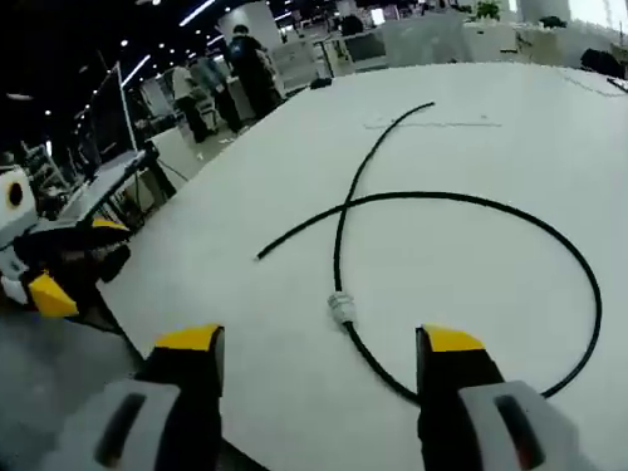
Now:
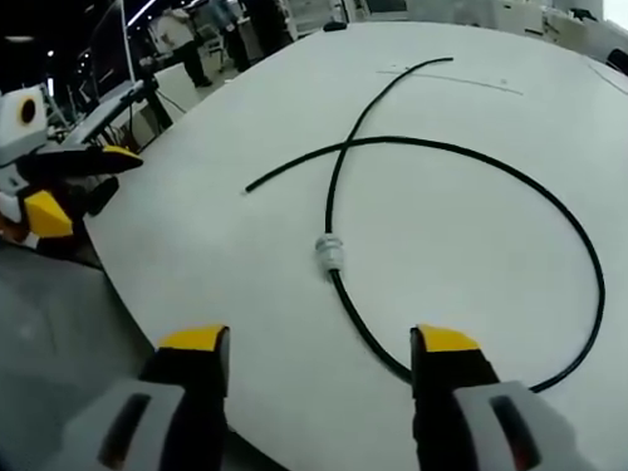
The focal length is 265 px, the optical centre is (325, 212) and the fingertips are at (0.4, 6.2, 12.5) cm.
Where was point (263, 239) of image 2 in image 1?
[277, 299]
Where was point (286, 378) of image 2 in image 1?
[306, 418]
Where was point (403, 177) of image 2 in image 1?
[403, 230]
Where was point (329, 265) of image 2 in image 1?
[343, 319]
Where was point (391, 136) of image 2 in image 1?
[387, 192]
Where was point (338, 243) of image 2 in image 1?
[349, 298]
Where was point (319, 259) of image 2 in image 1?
[333, 314]
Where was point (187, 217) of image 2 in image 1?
[200, 283]
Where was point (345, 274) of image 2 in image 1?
[358, 325]
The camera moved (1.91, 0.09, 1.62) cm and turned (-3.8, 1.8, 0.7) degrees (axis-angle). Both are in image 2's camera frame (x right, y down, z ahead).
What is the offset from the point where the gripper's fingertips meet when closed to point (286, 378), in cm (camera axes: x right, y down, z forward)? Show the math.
Same point in image 1: (306, 418)
Lens distortion: too large to triangulate
Estimated depth ≈ 16.3 cm
Right of the camera ≈ -2.8 cm
Down from the camera ≈ 12.0 cm
From the fingertips = (right, down, depth) − fingertips = (-2.8, 12.0, 16.3) − (0.4, 6.2, 12.5) = (-3.2, 5.8, 3.8) cm
Is that point where the fingertips would close? no
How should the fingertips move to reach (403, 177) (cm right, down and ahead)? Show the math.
Same point in image 1: (403, 230)
Lens distortion: too large to triangulate
Estimated depth ≈ 26.8 cm
Right of the camera ≈ 8.2 cm
Down from the camera ≈ -3.7 cm
From the fingertips = (right, down, depth) − fingertips = (8.2, -3.7, 26.8) − (0.4, 6.2, 12.5) = (7.8, -9.9, 14.3) cm
Is that point where the fingertips would close? no
